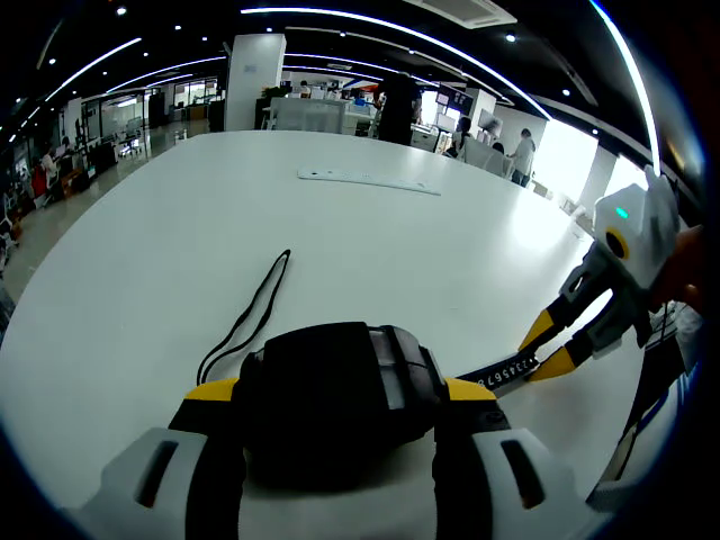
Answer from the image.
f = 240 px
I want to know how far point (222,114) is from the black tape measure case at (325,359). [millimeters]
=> 5688
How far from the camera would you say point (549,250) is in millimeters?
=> 415
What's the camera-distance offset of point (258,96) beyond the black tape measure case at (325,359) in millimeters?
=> 3517
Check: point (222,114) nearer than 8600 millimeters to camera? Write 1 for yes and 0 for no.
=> 1
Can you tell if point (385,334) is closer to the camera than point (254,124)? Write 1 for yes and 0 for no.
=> 1
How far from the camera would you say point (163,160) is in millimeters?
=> 427
